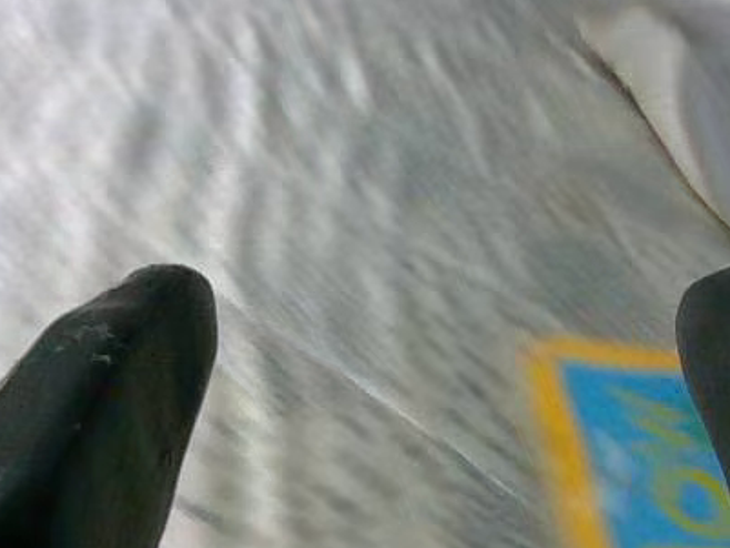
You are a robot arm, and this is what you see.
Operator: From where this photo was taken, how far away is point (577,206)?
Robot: 40.5 cm
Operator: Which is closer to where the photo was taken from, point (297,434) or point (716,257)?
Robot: point (297,434)
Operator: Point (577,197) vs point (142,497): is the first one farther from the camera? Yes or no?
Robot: yes
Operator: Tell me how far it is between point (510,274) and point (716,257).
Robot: 12.4 cm
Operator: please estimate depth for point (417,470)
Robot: 25.2 cm
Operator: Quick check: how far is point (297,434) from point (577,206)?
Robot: 22.4 cm
